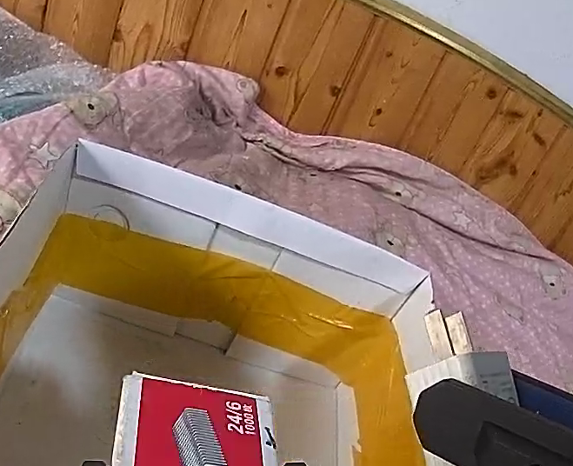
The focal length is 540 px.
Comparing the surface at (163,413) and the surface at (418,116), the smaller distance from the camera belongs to the surface at (163,413).
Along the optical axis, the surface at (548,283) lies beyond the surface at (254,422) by 0.547 m.
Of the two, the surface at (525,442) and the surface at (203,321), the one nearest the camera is the surface at (525,442).
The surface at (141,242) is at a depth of 0.309 m.
